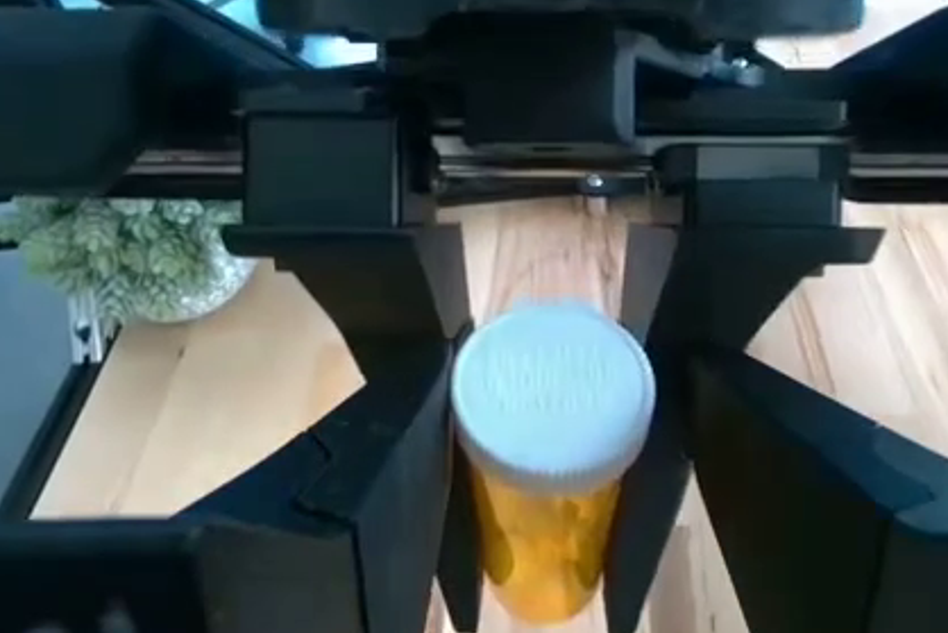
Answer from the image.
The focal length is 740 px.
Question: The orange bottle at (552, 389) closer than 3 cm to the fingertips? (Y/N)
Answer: Y.

